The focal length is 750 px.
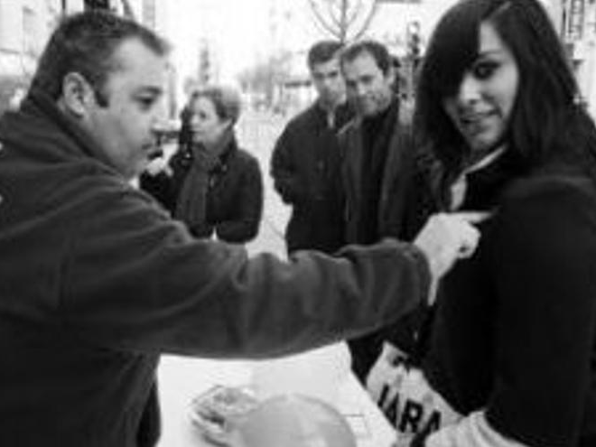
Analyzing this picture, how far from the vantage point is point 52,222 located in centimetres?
110

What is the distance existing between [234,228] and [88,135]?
2628 mm

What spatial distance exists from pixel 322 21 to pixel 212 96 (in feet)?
50.0

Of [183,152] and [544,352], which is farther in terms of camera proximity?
[183,152]

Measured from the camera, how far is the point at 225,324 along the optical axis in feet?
3.82

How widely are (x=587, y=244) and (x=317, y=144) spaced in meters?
3.24

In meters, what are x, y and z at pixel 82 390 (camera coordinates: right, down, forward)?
(-0.35, 0.27, 1.21)

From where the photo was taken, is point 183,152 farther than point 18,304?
Yes

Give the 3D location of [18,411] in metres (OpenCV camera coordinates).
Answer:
(-0.45, 0.30, 1.19)

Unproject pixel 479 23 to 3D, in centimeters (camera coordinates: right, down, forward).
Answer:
(35, -39, 147)

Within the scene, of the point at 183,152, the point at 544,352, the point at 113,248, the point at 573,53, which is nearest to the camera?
the point at 113,248

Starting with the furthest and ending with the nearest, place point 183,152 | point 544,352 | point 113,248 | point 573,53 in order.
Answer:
point 573,53, point 183,152, point 544,352, point 113,248

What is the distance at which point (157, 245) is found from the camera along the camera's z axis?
3.67 ft

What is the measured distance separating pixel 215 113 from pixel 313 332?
9.20ft

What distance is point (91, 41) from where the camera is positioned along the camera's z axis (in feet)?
4.44

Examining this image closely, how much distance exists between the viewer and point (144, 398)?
1.45 m

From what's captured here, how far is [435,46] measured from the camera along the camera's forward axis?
60.8 inches

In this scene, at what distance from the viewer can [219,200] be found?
3923 mm

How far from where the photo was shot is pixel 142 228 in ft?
3.68

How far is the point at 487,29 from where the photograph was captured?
1.47 meters

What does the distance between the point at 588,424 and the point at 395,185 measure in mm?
1996

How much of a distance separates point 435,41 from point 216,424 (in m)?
1.05

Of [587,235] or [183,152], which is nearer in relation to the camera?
[587,235]
